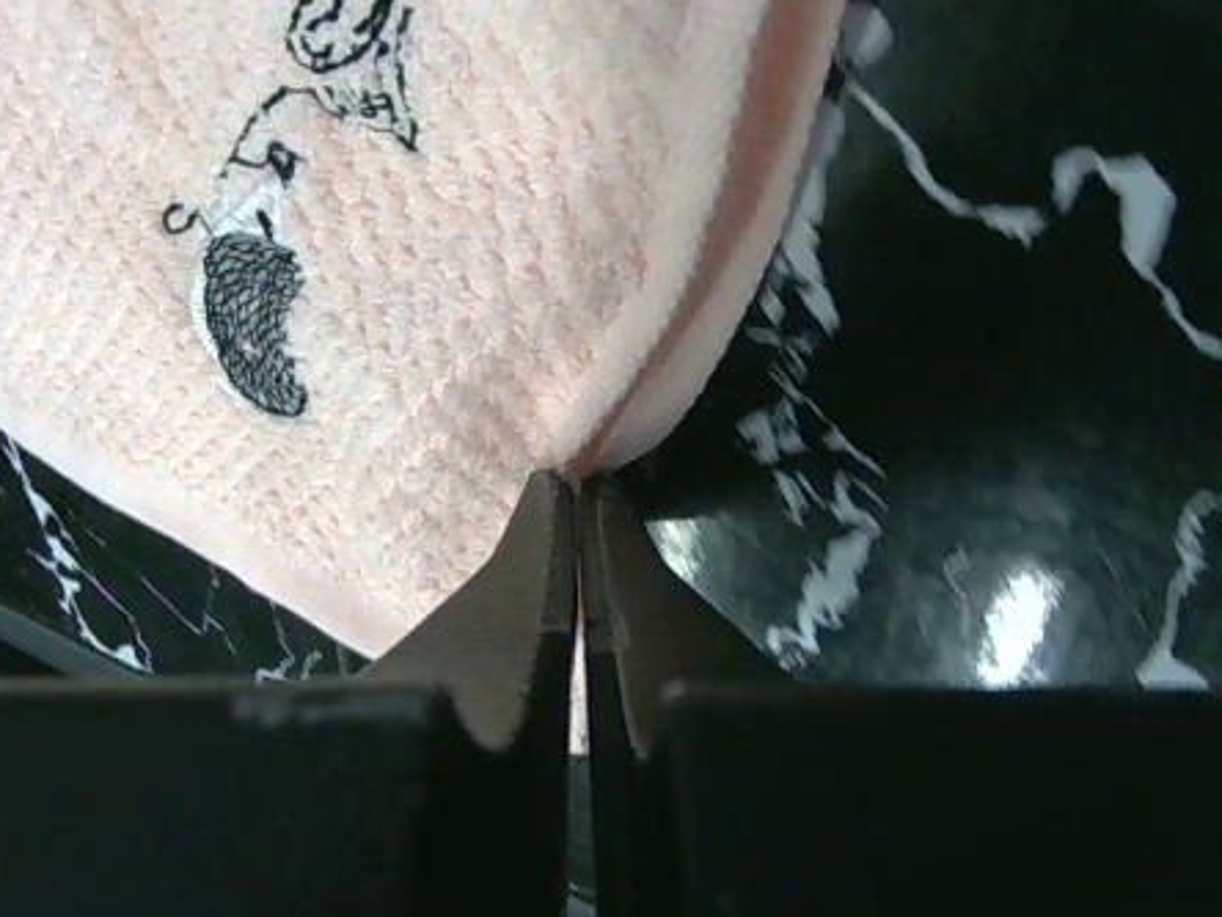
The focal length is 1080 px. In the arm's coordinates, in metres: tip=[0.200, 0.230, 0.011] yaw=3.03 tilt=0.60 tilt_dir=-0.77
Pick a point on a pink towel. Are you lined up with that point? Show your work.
Pink towel: at (284, 89)
Going straight down, the gripper lands at: (582, 497)
Gap right in the image ≈ -0.039 m
Gap up in the image ≈ 0.054 m
Image right, in the arm's axes = (cos(yaw), sin(yaw)) = (cos(3.03), sin(3.03)) = (-0.994, 0.111)
Image up, in the arm's axes = (-sin(yaw), cos(yaw)) = (-0.111, -0.994)
Move = gap right × image right + gap up × image up = -0.039 × (-0.994, 0.111) + 0.054 × (-0.111, -0.994) = (0.033, -0.058) m
Target = tip + move = (0.200, 0.230) + (0.033, -0.058) = (0.233, 0.172) m
Distance to move = √(0.033² + (-0.058)²) = 0.067 m
Lined up (within 0.02 m)? 0.067 ≥ 0.02, so no
